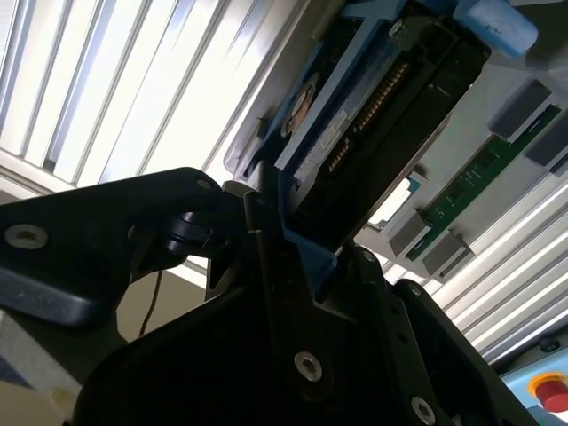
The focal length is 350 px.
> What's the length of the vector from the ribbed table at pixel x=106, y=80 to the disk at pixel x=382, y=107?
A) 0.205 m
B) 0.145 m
A
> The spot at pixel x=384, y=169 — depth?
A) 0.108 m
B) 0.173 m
A
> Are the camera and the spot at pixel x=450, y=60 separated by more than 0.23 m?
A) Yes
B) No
B
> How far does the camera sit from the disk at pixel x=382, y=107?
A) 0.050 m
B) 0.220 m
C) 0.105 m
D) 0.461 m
C
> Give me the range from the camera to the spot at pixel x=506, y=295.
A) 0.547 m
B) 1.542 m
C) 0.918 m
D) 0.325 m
D
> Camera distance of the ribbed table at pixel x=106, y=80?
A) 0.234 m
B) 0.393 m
A
